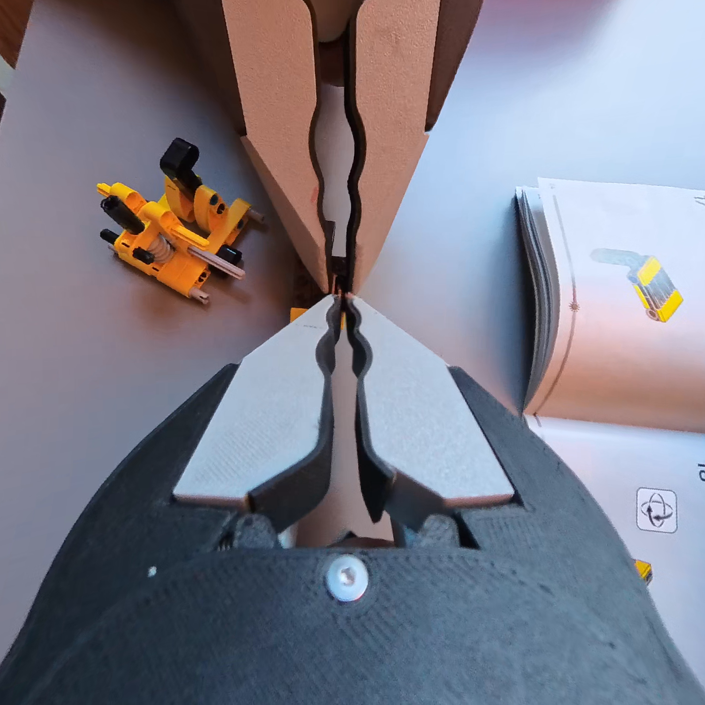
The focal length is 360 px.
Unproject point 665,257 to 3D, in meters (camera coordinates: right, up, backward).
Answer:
(0.129, 0.040, -0.148)

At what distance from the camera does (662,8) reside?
215mm

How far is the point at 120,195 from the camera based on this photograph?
0.133 m

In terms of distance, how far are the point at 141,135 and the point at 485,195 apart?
0.186 metres

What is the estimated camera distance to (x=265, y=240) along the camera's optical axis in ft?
0.570

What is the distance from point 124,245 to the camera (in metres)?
0.138

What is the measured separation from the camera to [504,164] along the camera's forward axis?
188 mm

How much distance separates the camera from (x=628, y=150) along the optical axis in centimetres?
19.2

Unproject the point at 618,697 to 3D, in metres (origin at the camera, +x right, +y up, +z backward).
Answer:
(0.030, -0.038, -0.043)

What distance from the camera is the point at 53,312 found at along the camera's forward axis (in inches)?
6.37

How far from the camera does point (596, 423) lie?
16.0 cm

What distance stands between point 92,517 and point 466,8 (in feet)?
0.514

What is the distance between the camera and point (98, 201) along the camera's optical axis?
174 mm

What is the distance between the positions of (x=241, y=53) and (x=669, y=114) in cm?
23.8

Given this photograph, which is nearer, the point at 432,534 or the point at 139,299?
the point at 432,534

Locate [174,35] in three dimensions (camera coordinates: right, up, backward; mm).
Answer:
(-105, 188, -197)

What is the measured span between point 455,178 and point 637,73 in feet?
0.443

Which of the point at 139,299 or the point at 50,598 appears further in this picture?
the point at 139,299

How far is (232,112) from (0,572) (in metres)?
0.191

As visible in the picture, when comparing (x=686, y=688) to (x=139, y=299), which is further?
(x=139, y=299)

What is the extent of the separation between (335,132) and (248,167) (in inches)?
2.02
